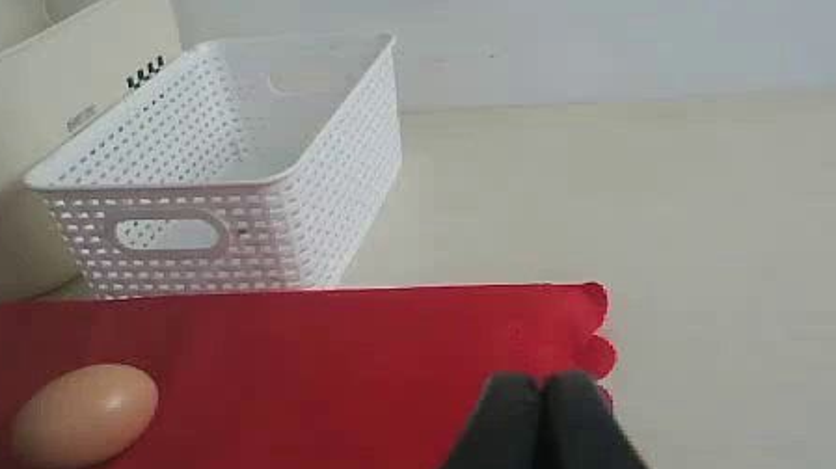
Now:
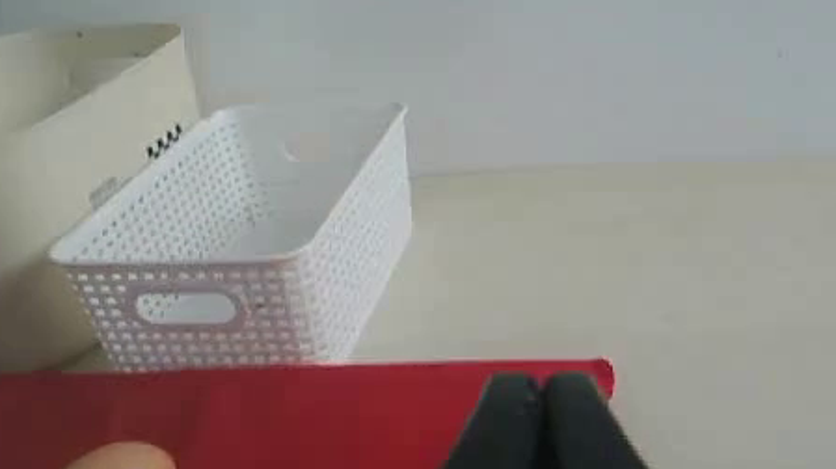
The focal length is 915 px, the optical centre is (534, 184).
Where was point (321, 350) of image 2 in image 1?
[307, 277]
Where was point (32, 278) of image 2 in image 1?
[7, 204]
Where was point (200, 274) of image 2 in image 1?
[180, 199]
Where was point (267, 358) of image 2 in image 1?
[251, 284]
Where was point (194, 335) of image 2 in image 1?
[176, 262]
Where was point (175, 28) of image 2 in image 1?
out of view
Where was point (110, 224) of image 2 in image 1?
[89, 152]
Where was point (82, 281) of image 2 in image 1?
[60, 208]
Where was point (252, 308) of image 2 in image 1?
[235, 233]
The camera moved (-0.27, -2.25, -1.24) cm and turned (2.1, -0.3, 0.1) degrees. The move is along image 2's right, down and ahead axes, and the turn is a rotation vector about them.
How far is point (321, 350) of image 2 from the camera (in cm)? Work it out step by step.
In image 1: (307, 277)
Lens distortion: small
With the camera's turn undone = (307, 277) rotated by (-2.1, 0.3, -0.1) degrees = (311, 311)
Shift in y = 311 - 350 = -39 px
Pixels from centre = 311 - 184 = 127 px
Depth = (focal length * move down - pixels from centre * move ahead) / shift = (915 * (-2.25) - 127 * (-1.24)) / (-39) = (-2058.75 - (-157.48)) / (-39) = -1901.27 / (-39) = 48.8 cm
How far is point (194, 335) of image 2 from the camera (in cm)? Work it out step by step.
In image 1: (176, 262)
Lens distortion: small
With the camera's turn undone = (176, 262) rotated by (-2.1, 0.3, -0.1) degrees = (180, 296)
Shift in y = 296 - 335 = -39 px
Pixels from centre = 296 - 184 = 112 px
Depth = (focal length * move down - pixels from centre * move ahead) / shift = (915 * (-2.25) - 112 * (-1.24)) / (-39) = (-2058.75 - (-138.88)) / (-39) = -1919.87 / (-39) = 49.2 cm
